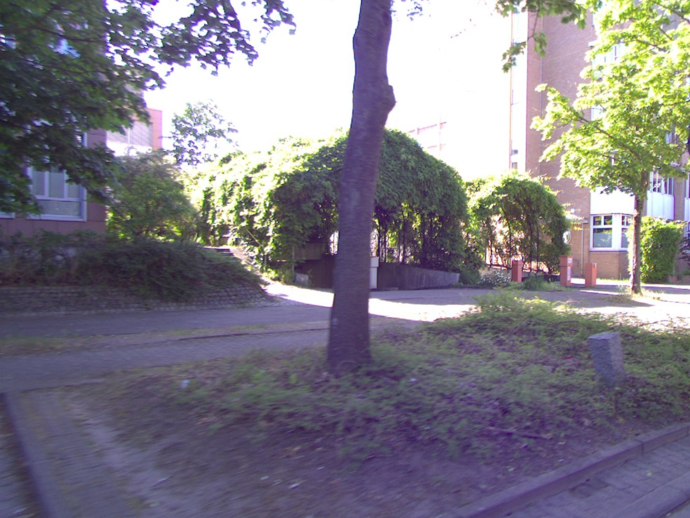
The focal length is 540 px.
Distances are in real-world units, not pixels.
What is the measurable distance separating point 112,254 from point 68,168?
1850 mm

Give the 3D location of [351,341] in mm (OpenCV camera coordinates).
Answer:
(90, 960, 6559)

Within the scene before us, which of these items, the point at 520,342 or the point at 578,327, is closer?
the point at 520,342

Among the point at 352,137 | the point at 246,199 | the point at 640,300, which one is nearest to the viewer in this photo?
the point at 352,137

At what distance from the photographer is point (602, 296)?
16.0 metres

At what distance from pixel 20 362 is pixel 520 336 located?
5740mm

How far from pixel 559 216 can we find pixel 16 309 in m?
24.9

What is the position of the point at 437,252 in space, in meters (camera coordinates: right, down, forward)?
(4.11, -0.27, 23.84)

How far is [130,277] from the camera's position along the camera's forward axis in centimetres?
1150

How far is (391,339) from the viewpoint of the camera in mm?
6532

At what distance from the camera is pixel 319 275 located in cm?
3238

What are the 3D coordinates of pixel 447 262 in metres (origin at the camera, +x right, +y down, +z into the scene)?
(4.49, 0.17, 23.49)

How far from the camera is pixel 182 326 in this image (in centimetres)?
920

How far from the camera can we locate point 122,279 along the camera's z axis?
11.5 m

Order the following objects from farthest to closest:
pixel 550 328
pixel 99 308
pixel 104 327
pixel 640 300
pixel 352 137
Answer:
pixel 640 300 → pixel 99 308 → pixel 104 327 → pixel 550 328 → pixel 352 137

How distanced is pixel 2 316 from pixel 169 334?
363cm

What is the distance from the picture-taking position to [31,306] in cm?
1036

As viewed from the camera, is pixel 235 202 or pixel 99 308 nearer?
pixel 99 308

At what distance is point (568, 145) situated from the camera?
1648 centimetres

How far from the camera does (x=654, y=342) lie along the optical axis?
6.11 metres

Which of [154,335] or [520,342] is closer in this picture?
[520,342]

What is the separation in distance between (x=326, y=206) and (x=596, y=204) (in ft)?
54.6

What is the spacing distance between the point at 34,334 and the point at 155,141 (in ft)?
140
